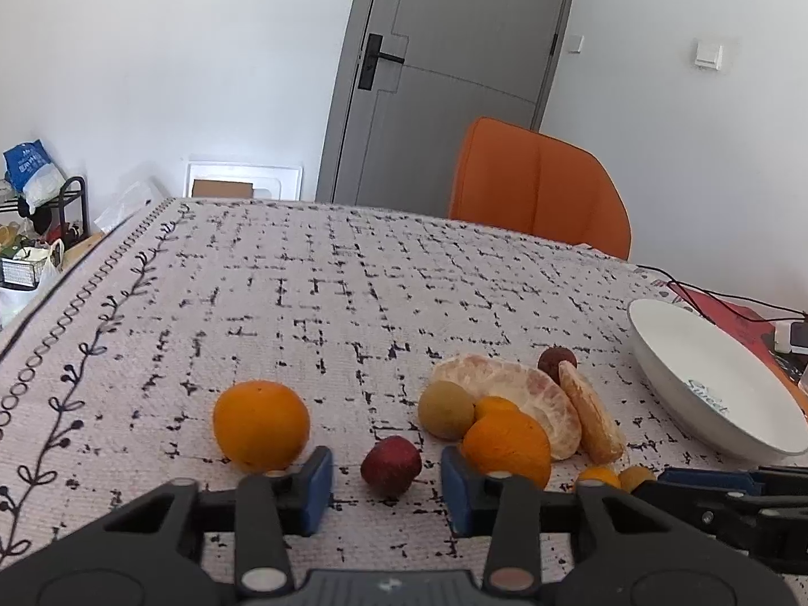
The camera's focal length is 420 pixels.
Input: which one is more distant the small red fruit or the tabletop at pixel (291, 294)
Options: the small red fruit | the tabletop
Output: the tabletop
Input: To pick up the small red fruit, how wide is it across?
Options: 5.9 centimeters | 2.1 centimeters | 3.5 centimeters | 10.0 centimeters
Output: 2.1 centimeters
